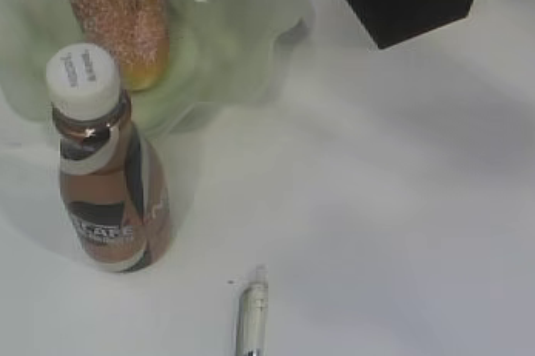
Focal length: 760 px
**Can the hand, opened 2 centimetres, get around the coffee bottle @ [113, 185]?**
nope

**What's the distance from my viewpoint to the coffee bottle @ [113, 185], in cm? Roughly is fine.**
The coffee bottle @ [113, 185] sits about 38 centimetres away.

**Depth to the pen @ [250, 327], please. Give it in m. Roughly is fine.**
About 0.44 metres.

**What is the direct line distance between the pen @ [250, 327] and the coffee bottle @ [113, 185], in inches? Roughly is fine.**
They're about 5 inches apart.

